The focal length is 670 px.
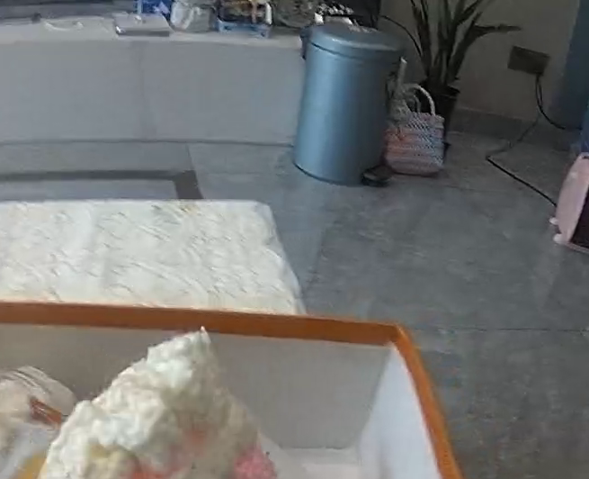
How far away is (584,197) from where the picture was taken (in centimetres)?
169.6

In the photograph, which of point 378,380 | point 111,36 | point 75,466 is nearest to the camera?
point 75,466

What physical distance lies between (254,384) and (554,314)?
1249 mm

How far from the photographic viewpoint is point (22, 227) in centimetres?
63.5

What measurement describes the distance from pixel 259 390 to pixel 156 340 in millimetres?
75

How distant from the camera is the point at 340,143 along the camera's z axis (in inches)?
70.68

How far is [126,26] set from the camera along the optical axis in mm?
1796

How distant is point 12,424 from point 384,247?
1336 mm

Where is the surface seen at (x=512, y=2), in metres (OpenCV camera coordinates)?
(0.778, -0.840, 2.175)

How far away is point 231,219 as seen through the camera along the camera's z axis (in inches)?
27.83

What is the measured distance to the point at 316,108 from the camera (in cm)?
177.9

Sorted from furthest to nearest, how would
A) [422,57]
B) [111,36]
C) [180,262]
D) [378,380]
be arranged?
[422,57], [111,36], [180,262], [378,380]

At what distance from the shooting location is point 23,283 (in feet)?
1.823

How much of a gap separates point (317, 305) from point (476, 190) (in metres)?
0.864

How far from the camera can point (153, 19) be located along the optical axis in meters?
1.883

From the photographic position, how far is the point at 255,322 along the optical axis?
38.8 centimetres

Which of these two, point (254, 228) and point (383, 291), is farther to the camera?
point (383, 291)

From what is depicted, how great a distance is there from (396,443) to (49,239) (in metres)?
0.396

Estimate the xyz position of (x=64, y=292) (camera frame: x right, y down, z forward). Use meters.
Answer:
(-0.195, 0.042, 0.551)

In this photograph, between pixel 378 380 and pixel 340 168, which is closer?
pixel 378 380

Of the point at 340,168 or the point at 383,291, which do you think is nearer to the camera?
the point at 383,291

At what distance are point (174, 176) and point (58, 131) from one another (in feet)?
1.220

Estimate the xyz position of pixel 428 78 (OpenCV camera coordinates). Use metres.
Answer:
(0.425, -0.504, 2.040)
